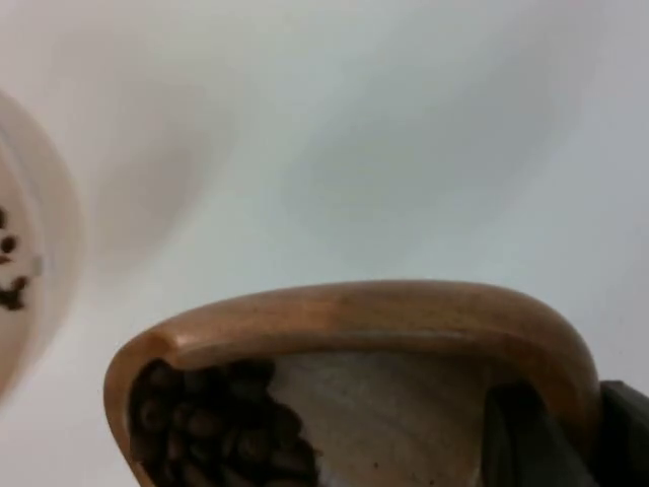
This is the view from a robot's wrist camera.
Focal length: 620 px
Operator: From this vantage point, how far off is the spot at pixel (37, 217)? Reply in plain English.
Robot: Looking through the camera, the spot at pixel (37, 217) is about 33.4 centimeters away.
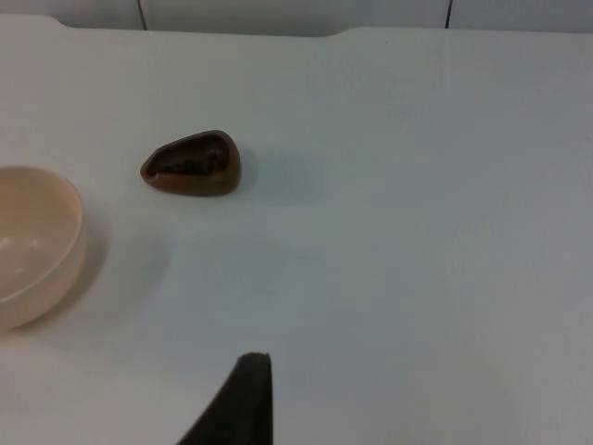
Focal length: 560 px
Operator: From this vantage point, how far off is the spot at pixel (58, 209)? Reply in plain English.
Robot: Looking through the camera, the spot at pixel (58, 209) is about 48.4 centimeters away.
